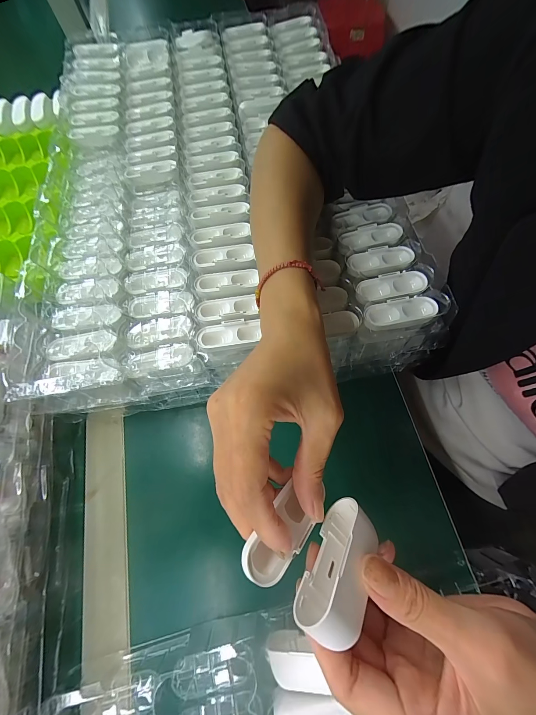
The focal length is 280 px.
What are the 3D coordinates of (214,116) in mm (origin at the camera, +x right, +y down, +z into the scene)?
(-71, -325, 400)

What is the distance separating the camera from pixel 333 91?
0.235 m

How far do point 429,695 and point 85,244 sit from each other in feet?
1.490

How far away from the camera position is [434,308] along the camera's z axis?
0.254 metres

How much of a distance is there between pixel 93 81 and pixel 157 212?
0.280 meters

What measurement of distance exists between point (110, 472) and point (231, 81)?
548 mm

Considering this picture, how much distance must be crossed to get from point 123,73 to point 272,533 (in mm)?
625

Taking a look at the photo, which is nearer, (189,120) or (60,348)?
(60,348)

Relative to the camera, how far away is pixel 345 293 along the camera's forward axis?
0.273 meters

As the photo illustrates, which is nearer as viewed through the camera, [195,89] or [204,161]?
[204,161]

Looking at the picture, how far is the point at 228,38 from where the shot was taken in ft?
1.549

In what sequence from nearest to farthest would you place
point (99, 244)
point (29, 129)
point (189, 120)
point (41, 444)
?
1. point (41, 444)
2. point (99, 244)
3. point (189, 120)
4. point (29, 129)

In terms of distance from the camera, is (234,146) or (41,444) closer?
(41,444)

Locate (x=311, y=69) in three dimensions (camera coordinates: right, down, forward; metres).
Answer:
(0.066, -0.421, 0.432)

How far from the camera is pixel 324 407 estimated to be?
0.156 m

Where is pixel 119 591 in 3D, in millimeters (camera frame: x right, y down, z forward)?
(-132, 211, 247)

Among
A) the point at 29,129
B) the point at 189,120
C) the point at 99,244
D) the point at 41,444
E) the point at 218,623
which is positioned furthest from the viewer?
the point at 29,129

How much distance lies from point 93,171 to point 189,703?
1.882ft

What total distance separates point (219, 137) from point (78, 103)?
228 millimetres

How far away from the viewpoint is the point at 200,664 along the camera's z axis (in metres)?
0.221

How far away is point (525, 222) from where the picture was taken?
16.7cm

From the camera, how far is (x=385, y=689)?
4.76 inches

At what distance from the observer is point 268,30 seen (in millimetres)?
462
